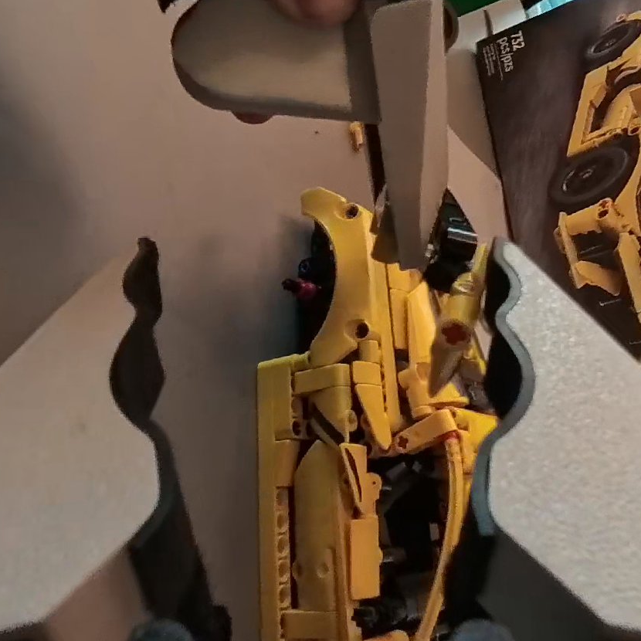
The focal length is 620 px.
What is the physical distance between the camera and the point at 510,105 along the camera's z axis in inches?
22.20

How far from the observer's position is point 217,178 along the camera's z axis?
247mm

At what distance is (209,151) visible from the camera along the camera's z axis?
24.6cm

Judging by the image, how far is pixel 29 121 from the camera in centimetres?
18.4

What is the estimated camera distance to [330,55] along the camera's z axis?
0.440 ft

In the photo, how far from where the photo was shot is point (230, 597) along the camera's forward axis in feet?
0.682

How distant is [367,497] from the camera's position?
0.210 m

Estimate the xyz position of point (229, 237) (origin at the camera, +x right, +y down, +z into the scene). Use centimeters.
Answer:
(-3.5, -3.4, 24.6)

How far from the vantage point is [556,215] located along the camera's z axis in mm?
531

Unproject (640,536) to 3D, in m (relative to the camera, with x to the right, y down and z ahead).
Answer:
(0.036, 0.024, 0.069)

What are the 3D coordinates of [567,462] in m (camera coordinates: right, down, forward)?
(0.031, 0.018, 0.078)

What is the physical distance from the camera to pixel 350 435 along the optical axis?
0.213 m
